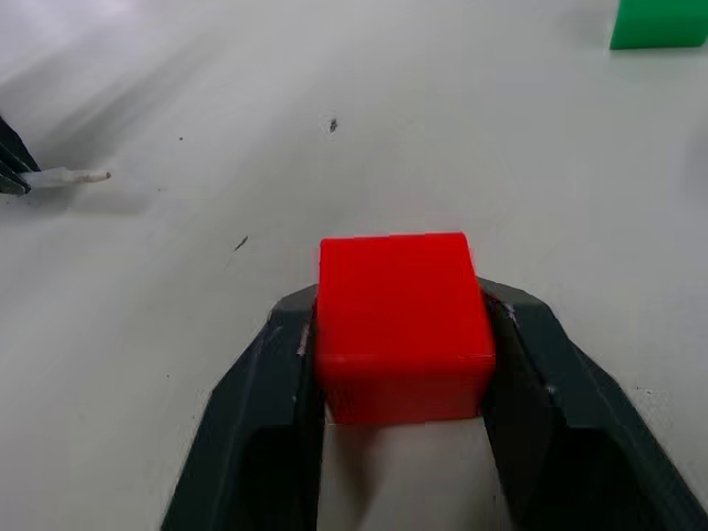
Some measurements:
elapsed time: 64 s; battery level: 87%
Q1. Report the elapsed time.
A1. The elapsed time is 64 s.

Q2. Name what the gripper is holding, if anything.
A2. a red block

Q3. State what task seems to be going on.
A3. picking up or placing a block

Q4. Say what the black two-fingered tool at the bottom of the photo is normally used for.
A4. grasping and moving objects

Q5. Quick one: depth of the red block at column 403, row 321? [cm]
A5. 7.7 cm

